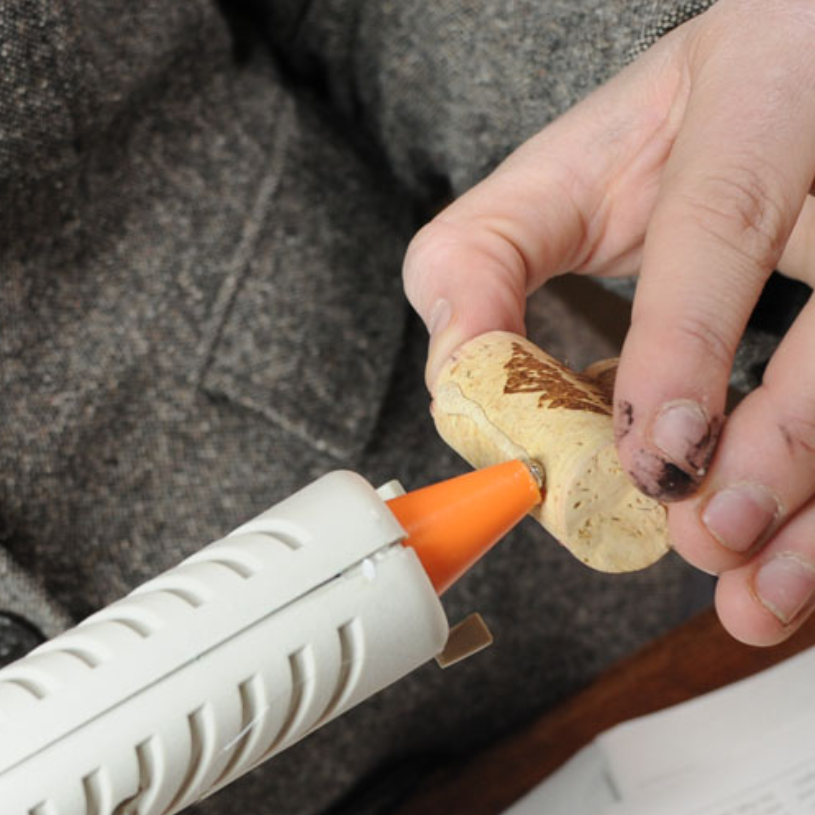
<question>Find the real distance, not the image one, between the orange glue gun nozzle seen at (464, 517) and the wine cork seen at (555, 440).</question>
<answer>1.9cm.</answer>
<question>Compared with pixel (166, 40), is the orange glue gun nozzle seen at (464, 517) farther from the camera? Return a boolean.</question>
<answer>False</answer>
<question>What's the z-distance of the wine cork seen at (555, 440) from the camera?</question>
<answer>24.2cm.</answer>
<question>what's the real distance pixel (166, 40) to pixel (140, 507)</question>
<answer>9.6cm.</answer>
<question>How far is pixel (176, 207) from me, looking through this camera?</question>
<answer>33.3cm.</answer>
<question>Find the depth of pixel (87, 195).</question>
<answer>32.2cm.</answer>
